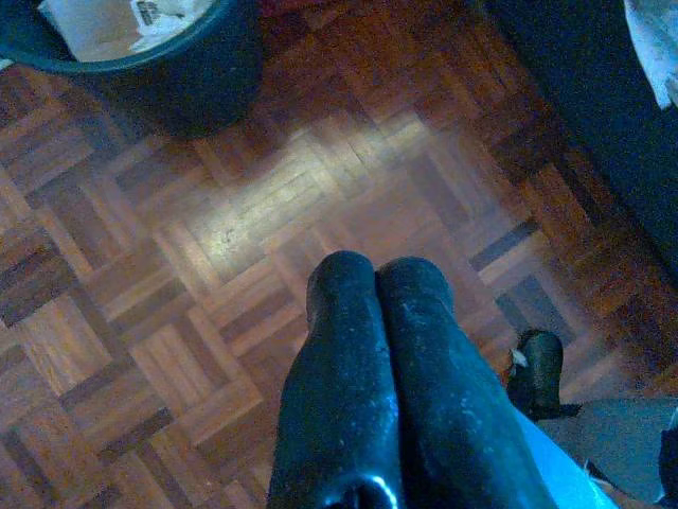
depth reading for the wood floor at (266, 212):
656 millimetres.
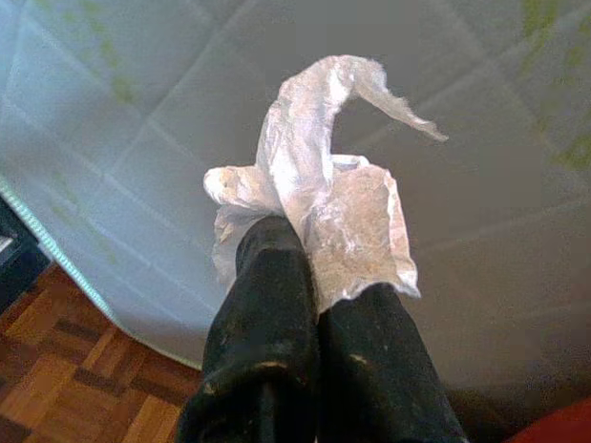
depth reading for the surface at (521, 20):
155 millimetres.
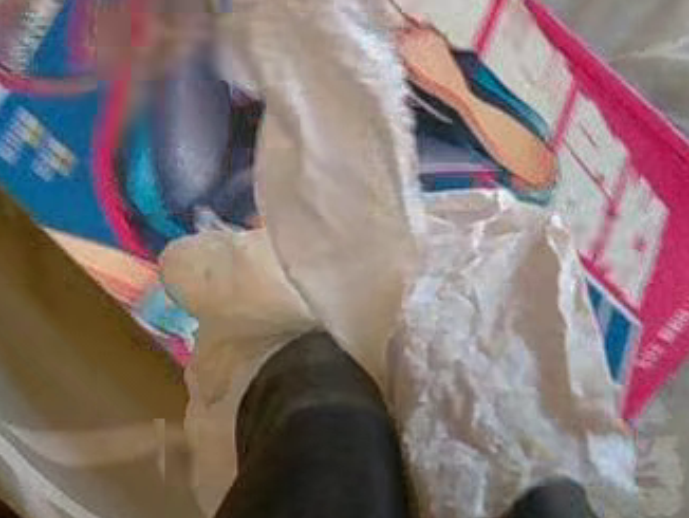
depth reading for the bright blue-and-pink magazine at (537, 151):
244 millimetres.
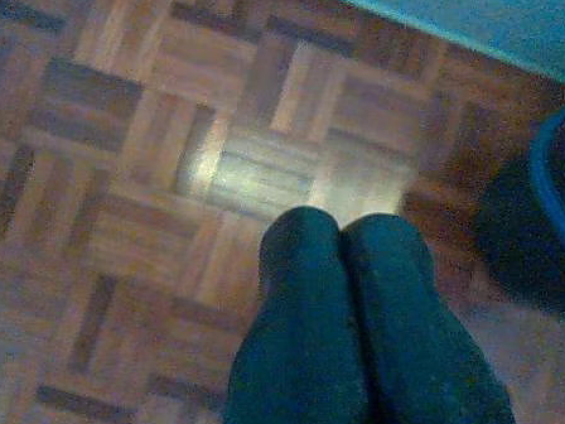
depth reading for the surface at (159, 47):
651 millimetres.
